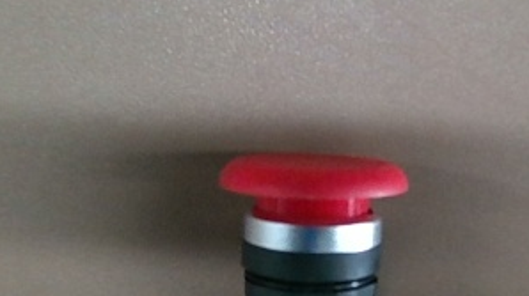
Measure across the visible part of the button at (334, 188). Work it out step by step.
True size ≈ 3.7 cm
Opposite edges: (228, 188), (407, 188)
Size in the image = 407 - 228 = 179 px
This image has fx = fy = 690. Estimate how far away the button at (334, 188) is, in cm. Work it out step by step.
Depth = focal length · true size / size in the image = 690 · 3.7 / 179 = 14.3 cm
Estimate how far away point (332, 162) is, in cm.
14.7
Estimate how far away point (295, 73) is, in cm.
15.8
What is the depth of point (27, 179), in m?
0.158
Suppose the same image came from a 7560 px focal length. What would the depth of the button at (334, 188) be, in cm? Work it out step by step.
Depth = focal length · true size / size in the image = 7560 · 3.7 / 179 = 156.3 cm
